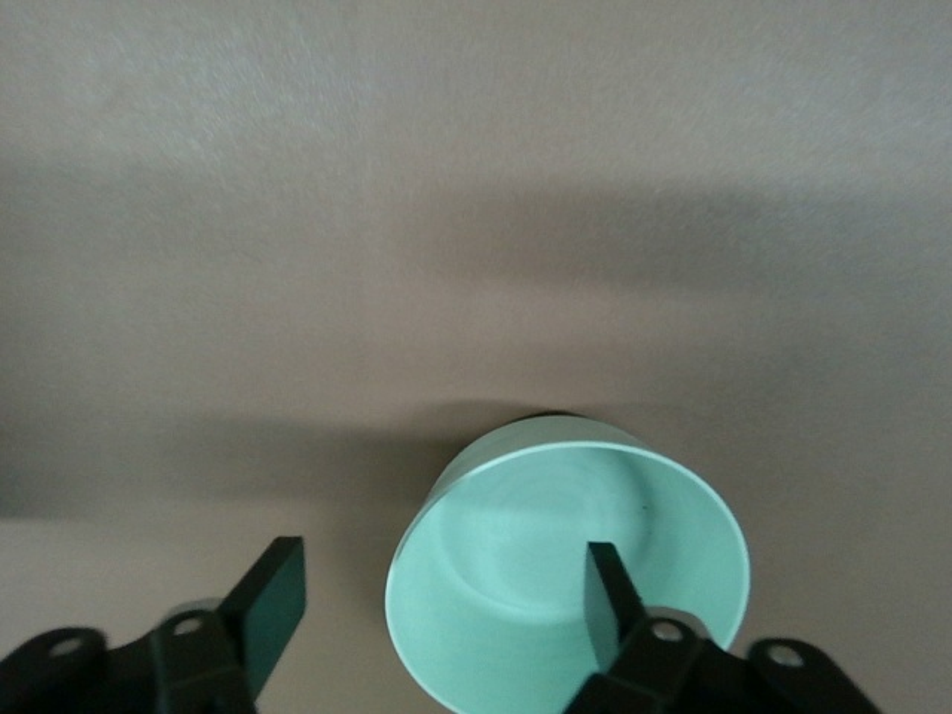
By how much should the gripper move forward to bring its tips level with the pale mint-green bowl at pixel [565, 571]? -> Estimated 6.8 centimetres.
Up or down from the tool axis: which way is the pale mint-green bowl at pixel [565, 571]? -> You'd move down.
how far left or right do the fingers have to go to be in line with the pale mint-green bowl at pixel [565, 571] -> About 4.5 centimetres right, I think.
